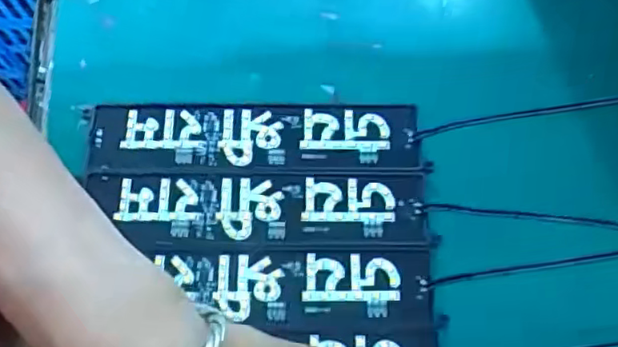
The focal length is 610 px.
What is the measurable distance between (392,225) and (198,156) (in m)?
0.11

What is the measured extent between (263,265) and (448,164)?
11.0 cm

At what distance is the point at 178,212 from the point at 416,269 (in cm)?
12.1

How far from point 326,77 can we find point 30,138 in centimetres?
15.4

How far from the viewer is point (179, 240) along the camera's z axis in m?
0.30

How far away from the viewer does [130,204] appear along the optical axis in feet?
1.01

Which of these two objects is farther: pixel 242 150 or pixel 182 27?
pixel 182 27

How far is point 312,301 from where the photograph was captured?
29.1 centimetres

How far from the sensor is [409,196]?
1.021ft

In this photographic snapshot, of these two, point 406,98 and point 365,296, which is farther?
point 406,98

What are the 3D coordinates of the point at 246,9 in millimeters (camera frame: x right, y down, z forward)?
(-37, -96, 356)

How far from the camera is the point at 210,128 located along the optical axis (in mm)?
321

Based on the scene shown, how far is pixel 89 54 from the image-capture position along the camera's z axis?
0.34 m

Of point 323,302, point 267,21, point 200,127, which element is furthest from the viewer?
point 267,21

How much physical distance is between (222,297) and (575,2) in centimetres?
25.5

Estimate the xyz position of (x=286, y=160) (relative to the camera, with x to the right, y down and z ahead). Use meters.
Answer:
(-0.012, -0.007, 0.315)

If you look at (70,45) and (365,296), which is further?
(70,45)

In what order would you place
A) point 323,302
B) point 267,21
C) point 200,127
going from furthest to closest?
point 267,21 → point 200,127 → point 323,302

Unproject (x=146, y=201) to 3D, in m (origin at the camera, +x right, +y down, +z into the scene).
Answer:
(-0.082, 0.014, 0.307)

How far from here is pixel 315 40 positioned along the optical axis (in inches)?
13.70

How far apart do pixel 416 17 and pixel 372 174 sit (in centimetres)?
10.4

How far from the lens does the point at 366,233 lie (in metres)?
0.30

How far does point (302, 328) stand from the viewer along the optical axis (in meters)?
0.29
